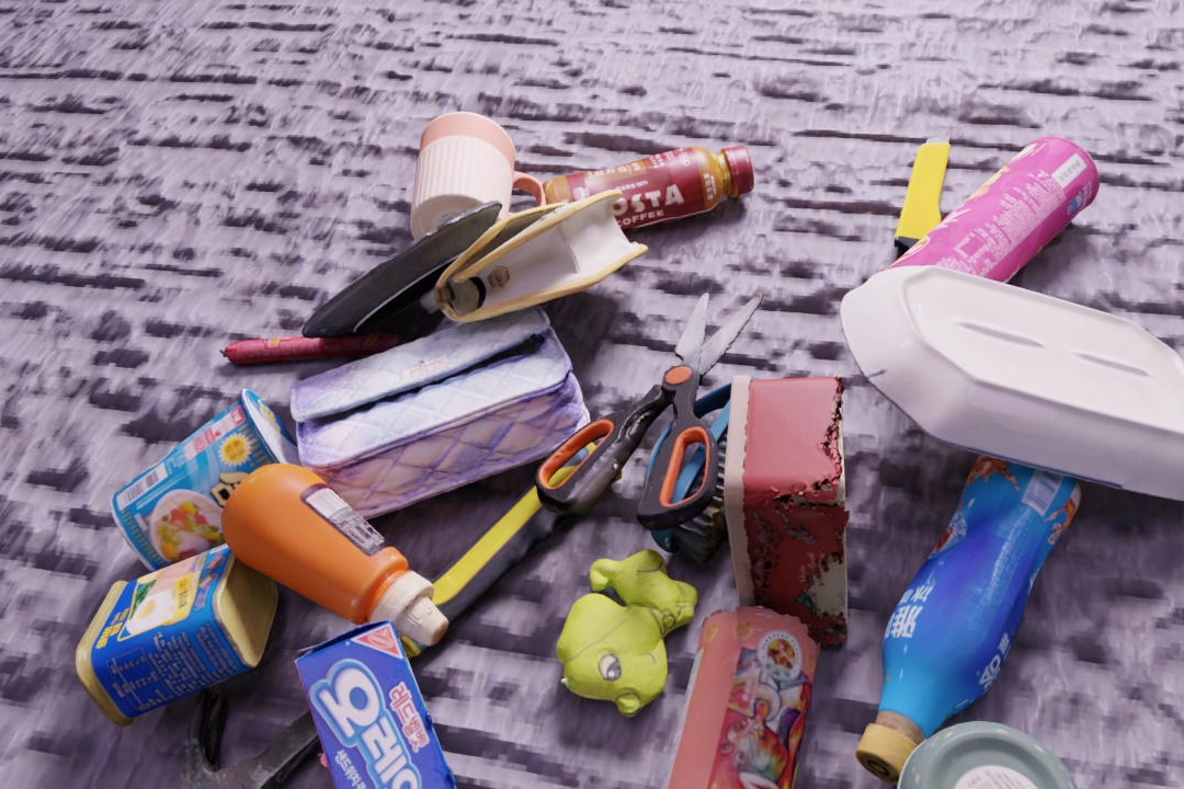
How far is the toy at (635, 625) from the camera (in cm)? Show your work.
Edges: (653, 549), (591, 699)
Actual span ≈ 9.8 cm
Span in pixels = √((653 − 591)² + (699 − 549)²) = 162 px
Focal length ≈ 1010 px
Depth = focal length × actual span ÷ span in pixels = 1010 × 9.8 ÷ 162 = 61.1 cm
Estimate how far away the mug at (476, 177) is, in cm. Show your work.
Edges: (409, 225), (543, 188)
Actual span ≈ 11.9 cm
Span in pixels = √((543 − 409)² + (225 − 188)²) = 139 px
Depth = focal length × actual span ÷ span in pixels = 1010 × 11.9 ÷ 139 = 86.5 cm
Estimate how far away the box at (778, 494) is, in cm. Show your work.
Edges: (827, 376), (822, 645)
Actual span ≈ 15.0 cm
Span in pixels = √((827 − 822)² + (645 − 376)²) = 269 px
Depth = focal length × actual span ÷ span in pixels = 1010 × 15.0 ÷ 269 = 56.3 cm
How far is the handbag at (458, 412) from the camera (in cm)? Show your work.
Edges: (300, 462), (572, 365)
Actual span ≈ 20.1 cm
Span in pixels = √((572 − 300)² + (462 − 365)²) = 289 px
Depth = focal length × actual span ÷ span in pixels = 1010 × 20.1 ÷ 289 = 70.2 cm
